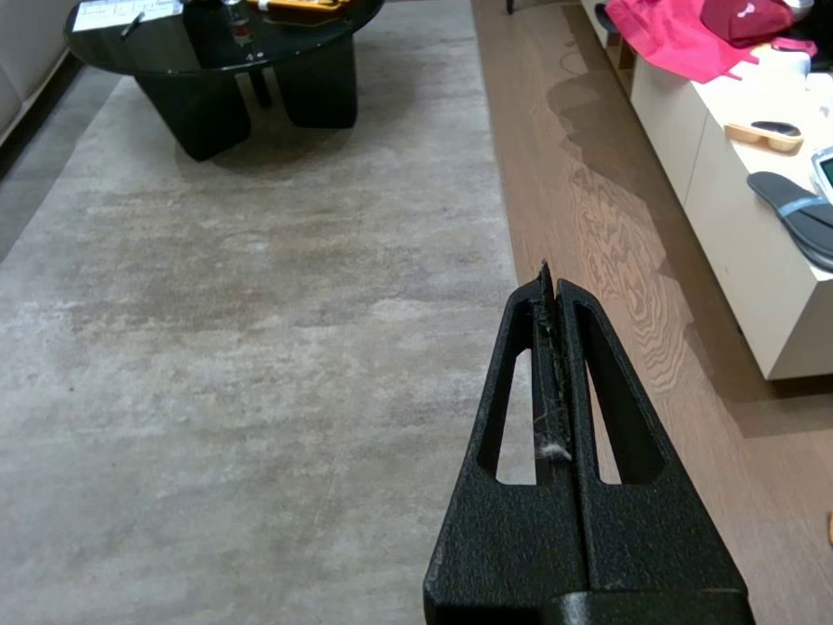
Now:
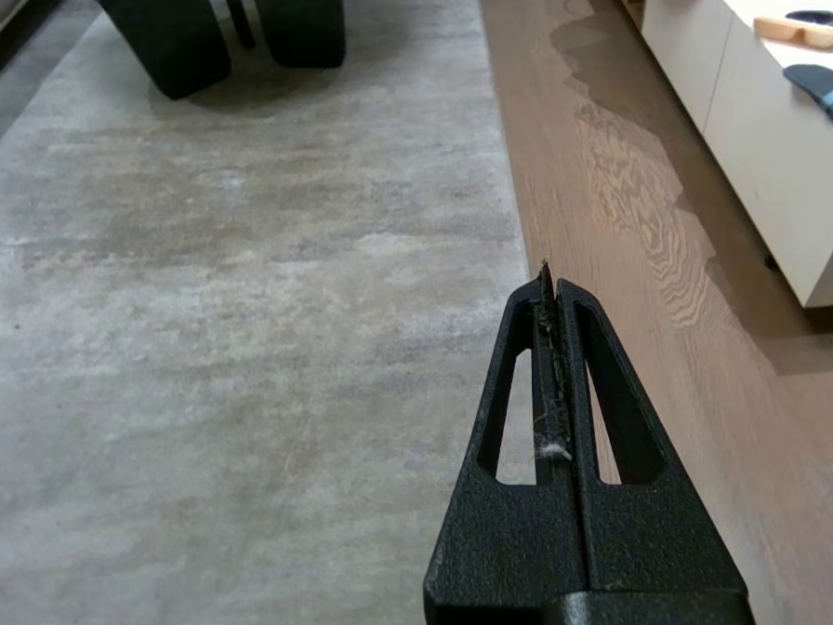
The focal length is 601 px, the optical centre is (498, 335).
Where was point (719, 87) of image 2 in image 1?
[697, 170]
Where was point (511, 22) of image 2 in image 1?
[511, 81]
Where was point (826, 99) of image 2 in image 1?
[781, 211]
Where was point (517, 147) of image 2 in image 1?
[516, 212]
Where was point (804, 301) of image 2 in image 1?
[766, 374]
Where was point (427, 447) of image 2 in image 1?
[437, 505]
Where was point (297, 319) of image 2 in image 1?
[321, 383]
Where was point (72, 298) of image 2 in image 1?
[118, 361]
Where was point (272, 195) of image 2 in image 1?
[294, 260]
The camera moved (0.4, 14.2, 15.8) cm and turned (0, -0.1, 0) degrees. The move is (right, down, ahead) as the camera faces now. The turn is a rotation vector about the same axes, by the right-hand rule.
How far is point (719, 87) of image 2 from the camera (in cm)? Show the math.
In image 1: (697, 170)
Lens distortion: small
Corrected for the turn = (697, 170) rotated by (0, 0.1, 0) degrees = (698, 170)
Shift in y = 170 - 87 = 83 px
Pixels from centre = 170 - 335 = -165 px
Depth = (focal length · move down - pixels from centre · move ahead) / shift = (601 · 14.2 - (-165) · 15.8) / 83 = (8534.2 - (-2607)) / 83 = 11141.2 / 83 = 134.2 cm
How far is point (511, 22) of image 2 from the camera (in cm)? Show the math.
In image 1: (511, 81)
Lens distortion: small
Corrected for the turn = (511, 81) rotated by (0, 0.1, 0) degrees = (512, 81)
Shift in y = 81 - 22 = 59 px
Pixels from centre = 81 - 335 = -254 px
Depth = (focal length · move down - pixels from centre · move ahead) / shift = (601 · 14.2 - (-254) · 15.8) / 59 = (8534.2 - (-4013.2)) / 59 = 12547.4 / 59 = 212.7 cm
